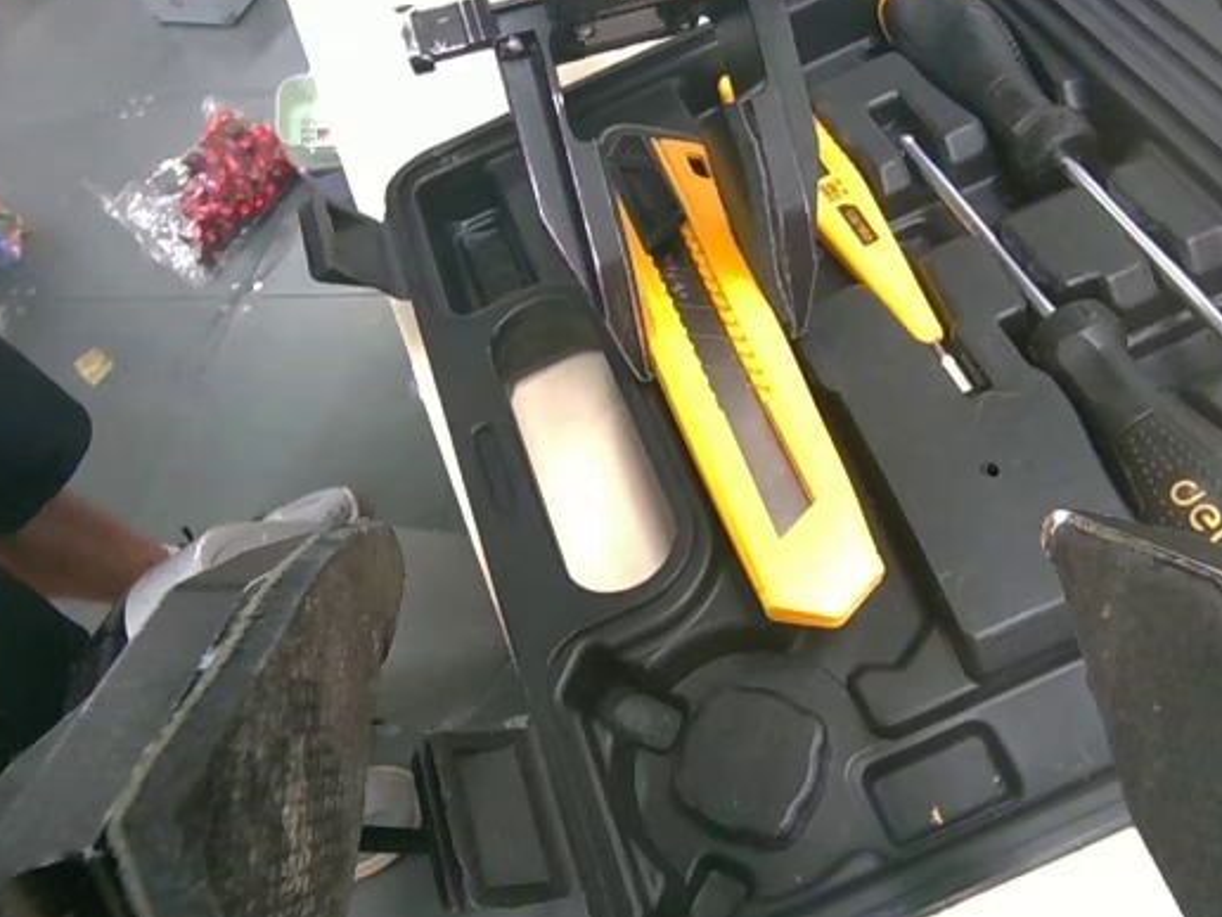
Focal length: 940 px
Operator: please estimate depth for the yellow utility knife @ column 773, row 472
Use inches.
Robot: The yellow utility knife @ column 773, row 472 sits 7.4 in from the camera.
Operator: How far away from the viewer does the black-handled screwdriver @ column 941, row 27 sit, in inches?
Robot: Relative to the camera, the black-handled screwdriver @ column 941, row 27 sits at a depth of 9.7 in.
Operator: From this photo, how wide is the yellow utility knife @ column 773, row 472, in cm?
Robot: The physical width of the yellow utility knife @ column 773, row 472 comes out to 2.8 cm.
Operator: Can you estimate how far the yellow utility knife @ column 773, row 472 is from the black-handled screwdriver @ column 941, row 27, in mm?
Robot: The vector from the black-handled screwdriver @ column 941, row 27 to the yellow utility knife @ column 773, row 472 has a length of 140 mm.
